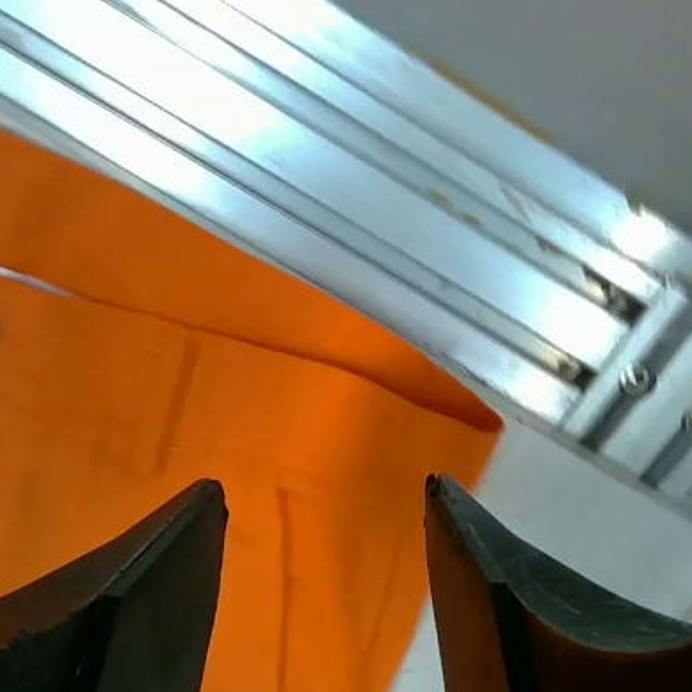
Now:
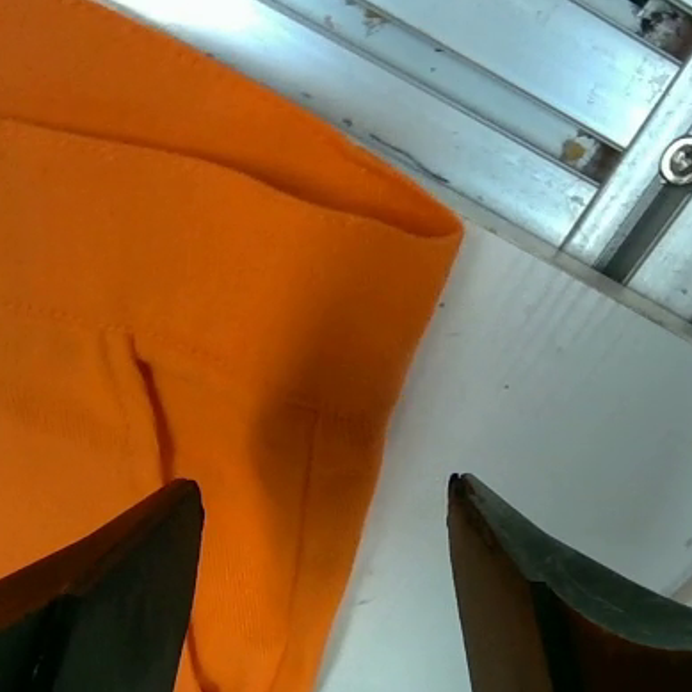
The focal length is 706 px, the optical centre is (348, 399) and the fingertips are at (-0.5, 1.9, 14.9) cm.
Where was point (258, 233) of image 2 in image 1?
[372, 410]
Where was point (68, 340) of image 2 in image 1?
[232, 473]
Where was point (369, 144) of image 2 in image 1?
[438, 358]
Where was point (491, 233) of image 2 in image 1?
[516, 420]
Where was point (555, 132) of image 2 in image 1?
[555, 358]
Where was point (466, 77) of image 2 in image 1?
[501, 322]
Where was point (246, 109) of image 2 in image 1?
[369, 337]
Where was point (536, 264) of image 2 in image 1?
[542, 439]
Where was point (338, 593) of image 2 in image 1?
[396, 666]
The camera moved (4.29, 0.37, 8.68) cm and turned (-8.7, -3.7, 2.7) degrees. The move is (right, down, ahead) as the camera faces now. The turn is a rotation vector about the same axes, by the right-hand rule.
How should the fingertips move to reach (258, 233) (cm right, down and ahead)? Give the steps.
Match in image 1: (372, 410)
Lens distortion: small
Corrected for the turn = (372, 410) rotated by (8.7, 3.7, -2.7) degrees = (416, 300)
Parallax in x = 416 - 258 = 158 px
Pixels from centre = 416 - 348 = 68 px
Depth = (focal length · move right - pixels from centre · move ahead) / parallax = (706 · 4.29 - 68 · 8.68) / 158 = (3028.74 - 590.24) / 158 = 2438.5 / 158 = 15.4 cm
Right of the camera = (x - centre x) · depth / focal length = (258 - 348) · 15.4 / 706 = -2.0 cm
Down from the camera = (y - centre y) · depth / focal length = (233 - 399) · 15.4 / 706 = -3.6 cm
From the fingertips = (right, down, depth) - fingertips = (-2.0, -3.6, 15.4) - (-0.5, 1.9, 14.9) = (-1.5, -5.5, 0.5) cm
Is that point where the fingertips would close? no
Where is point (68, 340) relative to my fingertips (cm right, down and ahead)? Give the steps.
Match in image 1: (232, 473)
Lens distortion: small
Corrected for the turn = (232, 473) rotated by (8.7, 3.7, -2.7) degrees = (280, 370)
Parallax in x = 280 - 68 = 212 px
Pixels from centre = 280 - 348 = -68 px
Depth = (focal length · move right - pixels from centre · move ahead) / parallax = (706 · 4.29 - (-68) · 8.68) / 212 = (3028.74 - (-590.24)) / 212 = 3618.98 / 212 = 17.1 cm
Right of the camera = (x - centre x) · depth / focal length = (68 - 348) · 17.1 / 706 = -6.8 cm
Down from the camera = (y - centre y) · depth / focal length = (340 - 399) · 17.1 / 706 = -1.4 cm
From the fingertips = (right, down, depth) - fingertips = (-6.8, -1.4, 17.1) - (-0.5, 1.9, 14.9) = (-6.3, -3.3, 2.2) cm
Is that point where the fingertips would close? no
